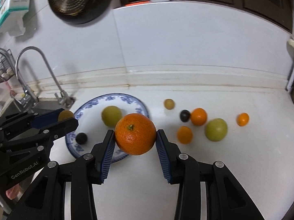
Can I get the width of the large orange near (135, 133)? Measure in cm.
Width-wise, the large orange near (135, 133) comes in at 3.7cm.

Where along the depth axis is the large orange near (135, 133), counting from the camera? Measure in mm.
The z-distance from the camera to the large orange near (135, 133) is 103mm.

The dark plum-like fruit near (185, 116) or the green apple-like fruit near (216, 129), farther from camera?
Out of the dark plum-like fruit near (185, 116) and the green apple-like fruit near (216, 129), the one further from the camera is the dark plum-like fruit.

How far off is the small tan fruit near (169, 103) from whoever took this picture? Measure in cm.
Seen from the camera, the small tan fruit near (169, 103) lies at a depth of 29.6cm.

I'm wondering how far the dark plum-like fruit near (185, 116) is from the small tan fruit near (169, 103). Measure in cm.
The distance of the small tan fruit near (169, 103) from the dark plum-like fruit near (185, 116) is about 5.2cm.

